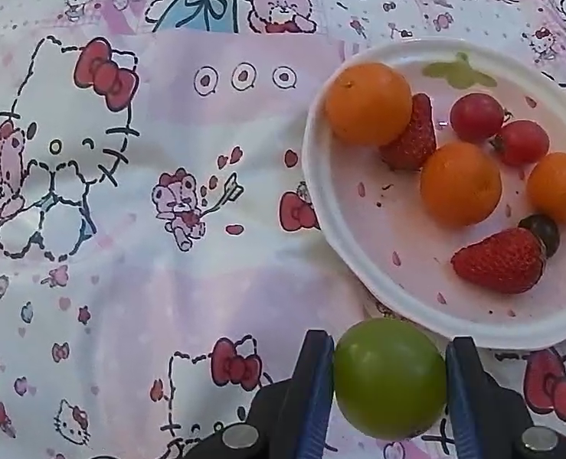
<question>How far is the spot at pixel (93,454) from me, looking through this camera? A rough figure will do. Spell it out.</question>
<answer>seventeen centimetres</answer>
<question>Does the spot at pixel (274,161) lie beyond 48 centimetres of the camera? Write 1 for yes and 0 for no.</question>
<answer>0</answer>
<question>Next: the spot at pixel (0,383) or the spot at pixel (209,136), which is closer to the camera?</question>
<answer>the spot at pixel (0,383)</answer>
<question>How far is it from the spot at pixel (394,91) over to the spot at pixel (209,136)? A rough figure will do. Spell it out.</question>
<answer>ten centimetres</answer>
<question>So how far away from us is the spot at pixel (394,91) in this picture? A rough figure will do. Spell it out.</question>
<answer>twenty-two centimetres</answer>
